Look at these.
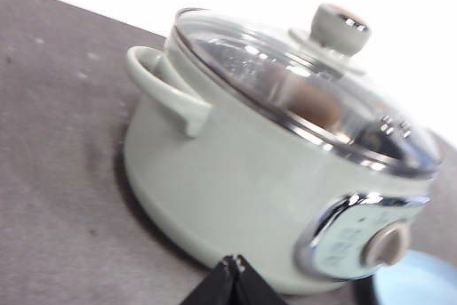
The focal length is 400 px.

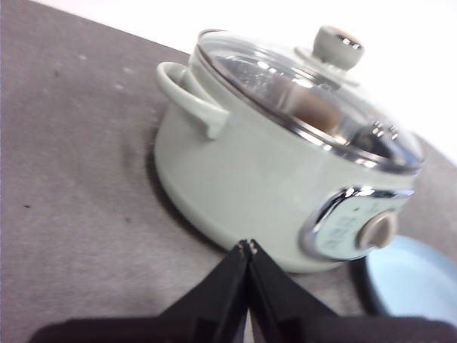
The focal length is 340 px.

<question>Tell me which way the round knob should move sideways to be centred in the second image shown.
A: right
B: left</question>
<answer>B</answer>
